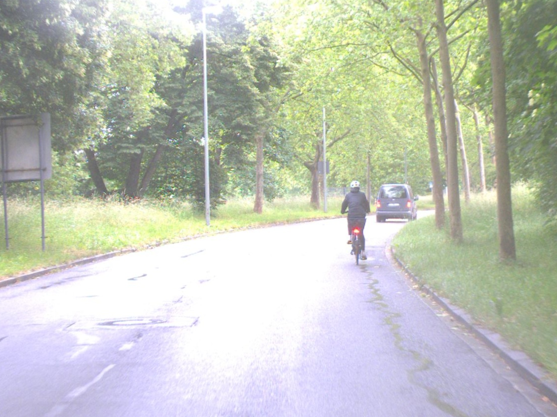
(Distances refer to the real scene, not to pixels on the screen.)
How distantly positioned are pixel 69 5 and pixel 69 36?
0.68 meters

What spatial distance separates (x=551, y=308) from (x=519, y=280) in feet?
14.3

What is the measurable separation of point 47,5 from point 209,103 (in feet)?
129

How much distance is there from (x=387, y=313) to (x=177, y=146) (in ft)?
192

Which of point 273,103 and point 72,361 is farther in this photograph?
point 273,103

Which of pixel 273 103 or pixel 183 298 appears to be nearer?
pixel 183 298

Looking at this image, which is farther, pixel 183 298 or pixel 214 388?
pixel 183 298

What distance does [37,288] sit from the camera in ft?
94.6

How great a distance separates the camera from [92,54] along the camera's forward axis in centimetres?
3890

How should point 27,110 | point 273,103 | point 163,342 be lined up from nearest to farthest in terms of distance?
point 163,342
point 27,110
point 273,103

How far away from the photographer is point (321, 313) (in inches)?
844

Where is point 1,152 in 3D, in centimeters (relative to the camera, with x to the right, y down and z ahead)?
(-610, -122, 3735)

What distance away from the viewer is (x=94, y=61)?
1521 inches

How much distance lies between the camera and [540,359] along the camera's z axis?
47.3 ft

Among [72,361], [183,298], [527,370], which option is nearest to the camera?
[527,370]

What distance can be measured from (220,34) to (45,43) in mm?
38377

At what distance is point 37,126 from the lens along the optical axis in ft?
127

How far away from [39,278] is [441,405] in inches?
773

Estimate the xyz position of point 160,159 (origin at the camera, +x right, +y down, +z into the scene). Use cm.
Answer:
(-555, -231, 7992)

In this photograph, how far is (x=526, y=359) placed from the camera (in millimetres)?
14985

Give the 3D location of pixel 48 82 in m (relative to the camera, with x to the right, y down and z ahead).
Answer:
(-5.10, -2.78, 37.60)

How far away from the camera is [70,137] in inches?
1567

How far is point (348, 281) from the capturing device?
95.3 feet
